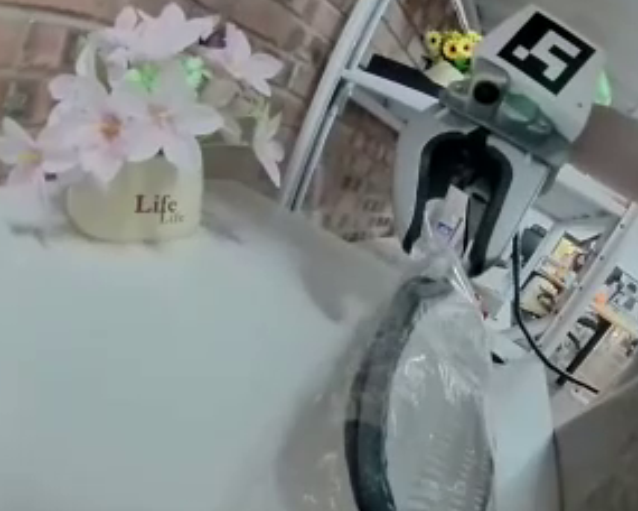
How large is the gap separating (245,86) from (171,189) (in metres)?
0.107

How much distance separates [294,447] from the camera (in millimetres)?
156

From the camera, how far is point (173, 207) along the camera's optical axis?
1.030 ft

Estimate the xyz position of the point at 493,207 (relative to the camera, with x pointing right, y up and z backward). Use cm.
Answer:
(11.5, 3.7, -21.4)

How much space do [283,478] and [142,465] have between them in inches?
2.52

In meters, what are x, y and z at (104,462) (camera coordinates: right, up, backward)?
(-0.096, -0.080, -0.118)

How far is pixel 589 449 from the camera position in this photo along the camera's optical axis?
16.6 cm

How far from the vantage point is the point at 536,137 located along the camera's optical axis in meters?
0.215

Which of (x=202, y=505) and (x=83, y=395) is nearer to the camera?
(x=202, y=505)

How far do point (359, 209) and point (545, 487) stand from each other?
3.368 ft

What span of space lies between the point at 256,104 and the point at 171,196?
4.20 inches

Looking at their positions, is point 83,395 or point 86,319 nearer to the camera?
point 83,395

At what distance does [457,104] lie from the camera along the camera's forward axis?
0.233 m

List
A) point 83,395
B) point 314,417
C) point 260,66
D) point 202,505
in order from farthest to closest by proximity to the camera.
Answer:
point 260,66
point 314,417
point 83,395
point 202,505

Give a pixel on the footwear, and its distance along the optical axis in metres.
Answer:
(377,435), 0.097 metres

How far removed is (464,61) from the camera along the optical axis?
2.047 feet

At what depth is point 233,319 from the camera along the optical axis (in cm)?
24.7

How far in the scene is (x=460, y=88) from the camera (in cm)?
22.9
